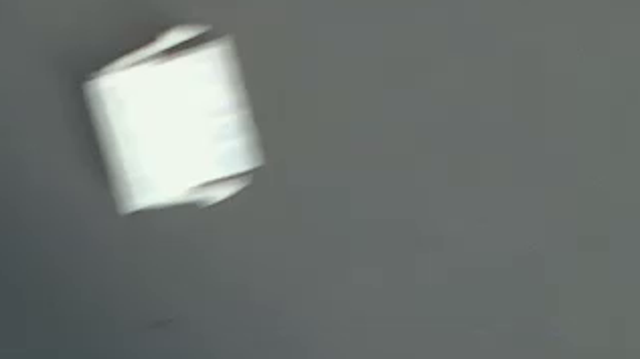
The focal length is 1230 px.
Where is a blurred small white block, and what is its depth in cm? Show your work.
Pixel: (171, 122)
Opposite edges: (151, 44), (198, 204)
Apparent size = sqrt((198 - 151)**2 + (204 - 44)**2) = 167 px
Physical size ~ 3.0 cm
Depth = focal length * physical size / apparent size = 1230 * 3.0 / 167 = 22.1 cm
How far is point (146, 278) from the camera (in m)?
0.24
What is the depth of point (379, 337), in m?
0.24
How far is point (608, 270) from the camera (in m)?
0.24
